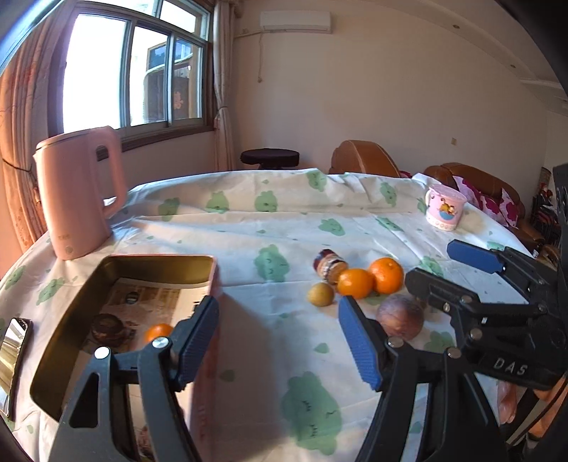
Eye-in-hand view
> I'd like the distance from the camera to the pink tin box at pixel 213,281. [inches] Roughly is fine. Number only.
7
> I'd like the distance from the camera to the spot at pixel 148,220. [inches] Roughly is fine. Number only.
14
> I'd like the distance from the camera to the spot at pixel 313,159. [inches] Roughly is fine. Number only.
95
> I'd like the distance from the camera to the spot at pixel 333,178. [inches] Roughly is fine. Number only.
18
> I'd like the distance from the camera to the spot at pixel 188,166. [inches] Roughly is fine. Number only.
69
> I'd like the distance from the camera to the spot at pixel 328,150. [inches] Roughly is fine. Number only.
91
